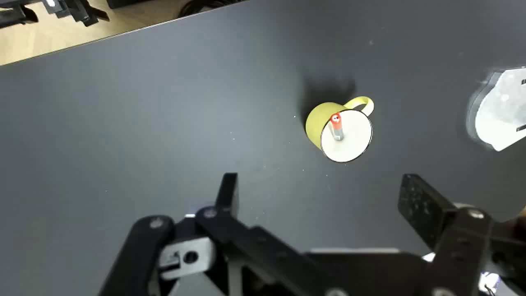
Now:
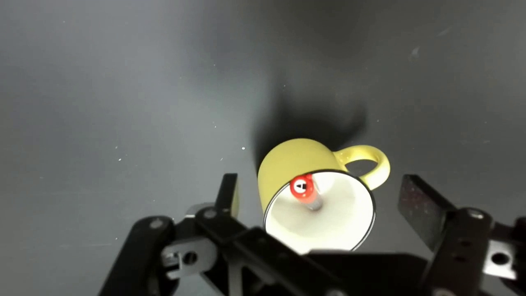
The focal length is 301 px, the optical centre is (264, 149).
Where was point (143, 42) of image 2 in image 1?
[237, 73]
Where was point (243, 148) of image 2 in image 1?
[294, 116]
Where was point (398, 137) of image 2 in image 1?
[375, 89]
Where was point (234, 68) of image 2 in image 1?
[282, 74]
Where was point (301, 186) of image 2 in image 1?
[335, 118]
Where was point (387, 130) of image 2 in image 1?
[368, 86]
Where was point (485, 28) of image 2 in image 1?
[405, 20]
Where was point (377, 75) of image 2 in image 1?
[355, 58]
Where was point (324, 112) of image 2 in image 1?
[332, 85]
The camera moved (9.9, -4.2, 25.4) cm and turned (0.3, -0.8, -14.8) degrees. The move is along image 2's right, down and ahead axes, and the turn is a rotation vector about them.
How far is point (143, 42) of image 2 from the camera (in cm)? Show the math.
Same point in image 1: (237, 73)
Lens distortion: small
With the camera's turn undone = (237, 73) rotated by (-0.3, 0.8, 14.8) degrees = (261, 71)
Shift in x = 261 - 143 = 118 px
Pixels from centre = 261 - 264 = -3 px
Depth = (focal length * move right - pixels from centre * move ahead) / shift = (301 * 9.9 - (-3) * 25.4) / 118 = (2979.9 - (-76.2)) / 118 = 3056.1 / 118 = 25.9 cm
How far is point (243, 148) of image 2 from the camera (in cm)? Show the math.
Same point in image 1: (294, 116)
Lens distortion: small
With the camera's turn undone = (294, 116) rotated by (-0.3, 0.8, 14.8) degrees = (305, 127)
Shift in x = 305 - 243 = 62 px
Pixels from centre = 305 - 264 = 41 px
Depth = (focal length * move right - pixels from centre * move ahead) / shift = (301 * 9.9 - 41 * 25.4) / 62 = (2979.9 - 1041.4) / 62 = 1938.5 / 62 = 31.3 cm
